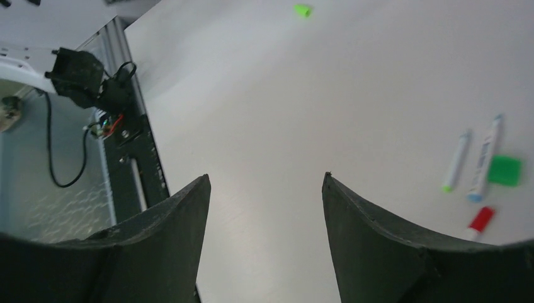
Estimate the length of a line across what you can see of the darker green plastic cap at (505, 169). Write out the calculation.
Physical span: about 3.4 cm
Opposite edges: (502, 185), (508, 157)
Span in the image = sqrt((508 - 502)^2 + (185 - 157)^2) = 29 px
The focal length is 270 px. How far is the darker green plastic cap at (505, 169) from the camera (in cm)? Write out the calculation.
Depth = focal length * physical span / span in the image = 270 * 3.4 / 29 = 31.7 cm
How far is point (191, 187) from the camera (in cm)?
12.1
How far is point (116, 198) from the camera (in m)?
0.520
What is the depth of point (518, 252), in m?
0.038
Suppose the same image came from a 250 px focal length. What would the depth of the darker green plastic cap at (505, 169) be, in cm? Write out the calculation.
Depth = focal length * physical span / span in the image = 250 * 3.4 / 29 = 29.3 cm
